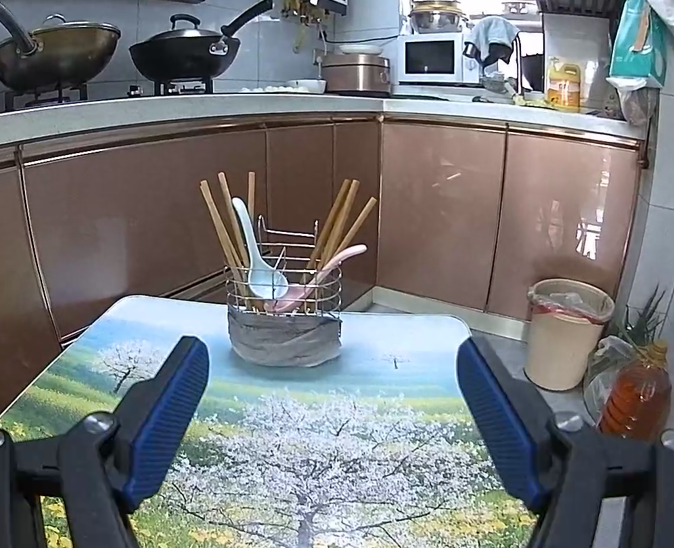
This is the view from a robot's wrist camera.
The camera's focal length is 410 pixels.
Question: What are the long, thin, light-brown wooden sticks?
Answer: Chopsticks.

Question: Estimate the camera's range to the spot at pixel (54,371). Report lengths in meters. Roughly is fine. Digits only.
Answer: 0.44

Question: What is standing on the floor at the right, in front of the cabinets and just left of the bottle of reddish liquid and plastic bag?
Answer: It is a beige trash bin with a plastic bag lining it.

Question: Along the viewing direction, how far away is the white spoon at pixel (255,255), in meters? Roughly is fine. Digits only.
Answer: 0.50

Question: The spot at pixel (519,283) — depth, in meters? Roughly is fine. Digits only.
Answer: 1.25

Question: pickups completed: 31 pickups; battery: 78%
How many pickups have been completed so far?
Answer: 31 pickups.

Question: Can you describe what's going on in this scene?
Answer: This is a kitchen with glossy brownish cabinets and a counter holding pans and appliances. In front is a table printed with a blossoming tree landscape, where a wire holder contains chopsticks and two spoons. Two dark gripper fingers with blue pads reach in from the left and right.

